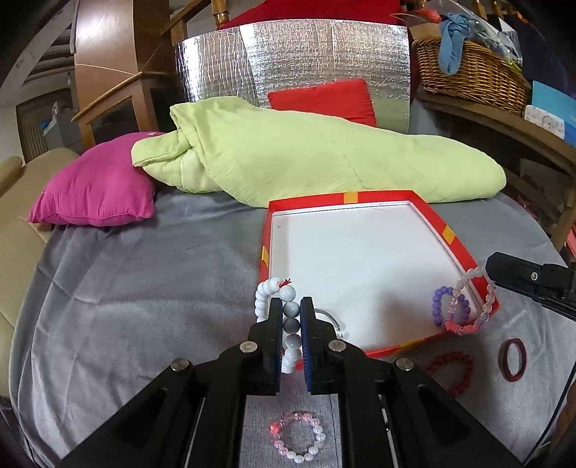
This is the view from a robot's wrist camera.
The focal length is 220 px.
I'd like the distance from the camera to the spot at pixel (325,139). Roughly is fine. Tell me briefly. Roughly 35 cm from the viewpoint.
Compared to the spot at pixel (208,354), how much farther from the lens is the green quilt @ (306,158)? Roughly is fine. Tell me briefly. Roughly 16 cm.
Would you say the red tray @ (461,250) is behind the grey blanket @ (143,288), depth-wise, from the camera's view? Nope.
